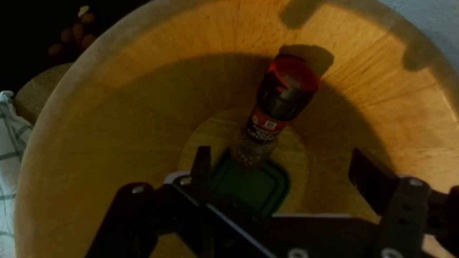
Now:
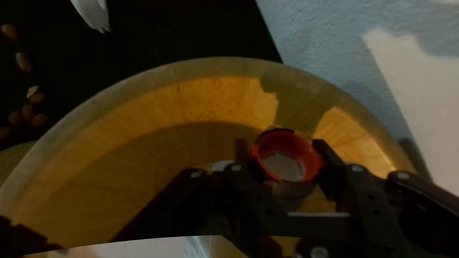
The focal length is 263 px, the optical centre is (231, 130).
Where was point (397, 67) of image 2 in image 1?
out of view
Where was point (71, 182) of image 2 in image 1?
[121, 92]
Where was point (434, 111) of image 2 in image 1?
out of view
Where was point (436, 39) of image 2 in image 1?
out of view
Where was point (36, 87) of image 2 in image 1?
[87, 7]
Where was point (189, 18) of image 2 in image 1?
out of view
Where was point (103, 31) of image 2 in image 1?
out of view
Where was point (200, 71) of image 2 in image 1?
out of view
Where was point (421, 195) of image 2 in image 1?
on the gripper
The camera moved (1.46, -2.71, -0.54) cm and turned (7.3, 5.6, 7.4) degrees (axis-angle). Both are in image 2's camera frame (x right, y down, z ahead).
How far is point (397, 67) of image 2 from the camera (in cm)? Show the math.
In image 1: out of view, so can't triangulate
Estimated depth ≈ 20.7 cm
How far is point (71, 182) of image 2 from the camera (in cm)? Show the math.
In image 1: (121, 92)
Lens distortion: small
Corrected for the turn = (121, 92) rotated by (-7.3, -5.6, -7.4) degrees = (88, 141)
Parallax in y = 141 - 182 = -41 px
Pixels from centre = 141 - 130 = 11 px
Depth = (focal length · move down - pixels from centre · move ahead) / parallax = (263 · (-2.71) - 11 · (-0.54)) / (-41) = (-712.73 - (-5.94)) / (-41) = -706.79 / (-41) = 17.2 cm
